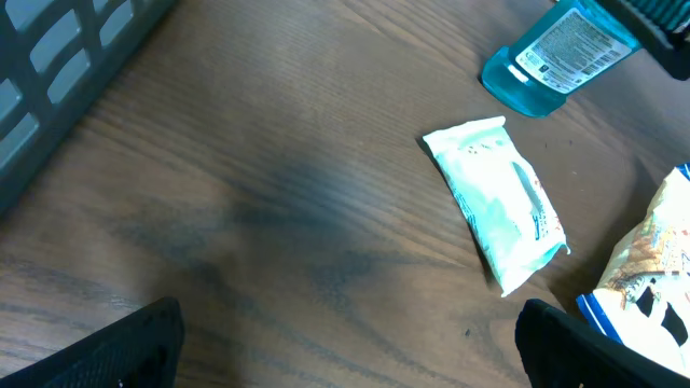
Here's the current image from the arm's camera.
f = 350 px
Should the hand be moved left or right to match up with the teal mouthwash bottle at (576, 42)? Right.
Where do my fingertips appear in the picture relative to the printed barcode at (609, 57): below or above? Below.
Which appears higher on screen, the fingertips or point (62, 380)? The fingertips.
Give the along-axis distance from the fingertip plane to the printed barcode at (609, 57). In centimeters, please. 20.3 centimeters.
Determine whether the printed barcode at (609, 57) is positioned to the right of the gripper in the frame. Yep.
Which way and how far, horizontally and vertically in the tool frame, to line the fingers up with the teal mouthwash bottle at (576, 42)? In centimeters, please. Right 17.0 centimeters; up 6.1 centimeters.
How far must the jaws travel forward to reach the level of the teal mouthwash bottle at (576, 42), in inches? 8.3 inches.
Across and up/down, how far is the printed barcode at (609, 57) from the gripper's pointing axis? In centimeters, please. Right 19.3 centimeters; up 5.1 centimeters.
